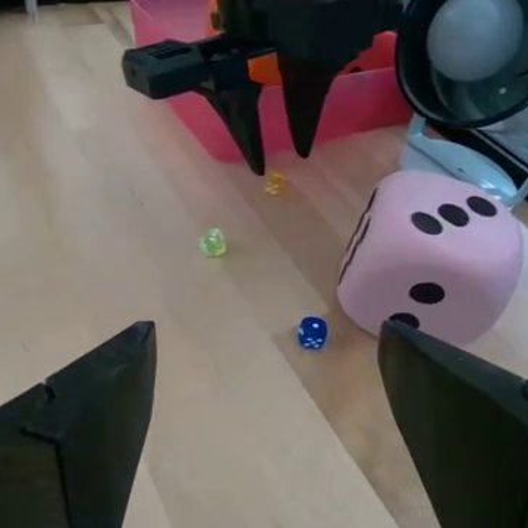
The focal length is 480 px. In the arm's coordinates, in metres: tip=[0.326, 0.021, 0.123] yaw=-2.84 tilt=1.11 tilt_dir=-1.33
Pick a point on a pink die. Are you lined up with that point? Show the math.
Pink die: pixel (431, 261)
Going straight down, the gripper lands at: (217, 514)
Offset right in the image ≈ 0.099 m
Offset up in the image ≈ 0.100 m
Image right, in the arm's axes = (cos(yaw), sin(yaw)) = (cos(-2.84), sin(-2.84)) = (-0.955, -0.297)
Image up, in the arm's axes = (-sin(yaw), cos(yaw)) = (0.297, -0.955)
Move = offset right × image right + offset up × image up = 0.099 × (-0.955, -0.297) + 0.100 × (0.297, -0.955) = (-0.065, -0.125) m
New position = tip + move = (0.326, 0.021) + (-0.065, -0.125) = (0.261, -0.104) m
Length of the move = √((-0.065)² + (-0.125)²) = 0.141 m
Lined up (within 0.02 m)? 0.141 ≥ 0.02, so no
